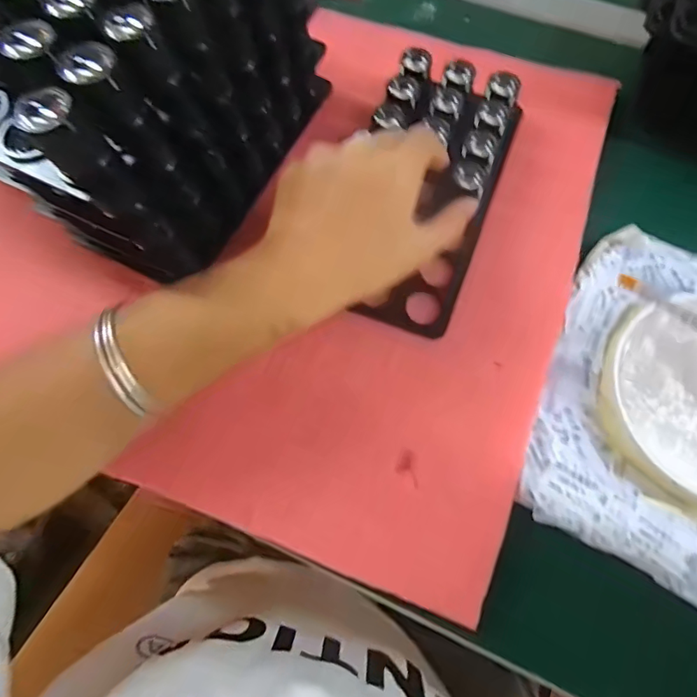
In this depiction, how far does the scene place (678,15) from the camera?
257 millimetres

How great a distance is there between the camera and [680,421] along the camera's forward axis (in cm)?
26.0

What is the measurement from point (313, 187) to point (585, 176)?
203 mm

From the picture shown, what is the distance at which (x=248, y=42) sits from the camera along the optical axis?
0.26 metres

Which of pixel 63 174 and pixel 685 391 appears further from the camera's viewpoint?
pixel 685 391

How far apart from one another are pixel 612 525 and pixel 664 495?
0.04m

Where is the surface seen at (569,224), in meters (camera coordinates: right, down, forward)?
(0.150, -0.085, 0.303)

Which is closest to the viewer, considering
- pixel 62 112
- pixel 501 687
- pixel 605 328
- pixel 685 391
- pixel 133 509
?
pixel 62 112

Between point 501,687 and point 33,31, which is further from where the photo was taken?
point 501,687

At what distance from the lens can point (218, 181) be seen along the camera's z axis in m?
0.29

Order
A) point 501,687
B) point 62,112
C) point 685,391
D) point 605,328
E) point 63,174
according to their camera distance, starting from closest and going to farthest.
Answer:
point 62,112
point 63,174
point 685,391
point 605,328
point 501,687

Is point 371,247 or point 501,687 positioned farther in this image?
point 501,687

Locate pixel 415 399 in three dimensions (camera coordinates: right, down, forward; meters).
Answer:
(0.041, 0.027, 0.282)

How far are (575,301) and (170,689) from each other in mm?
297

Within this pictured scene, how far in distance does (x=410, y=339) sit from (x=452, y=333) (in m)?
0.03

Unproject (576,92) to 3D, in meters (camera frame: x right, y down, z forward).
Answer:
(0.171, -0.192, 0.322)

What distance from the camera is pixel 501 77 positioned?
0.30 m

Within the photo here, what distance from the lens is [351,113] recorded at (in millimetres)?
363

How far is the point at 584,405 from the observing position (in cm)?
27.8

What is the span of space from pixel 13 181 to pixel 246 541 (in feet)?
1.40

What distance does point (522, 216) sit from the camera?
12.11 inches

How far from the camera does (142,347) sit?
0.24 m
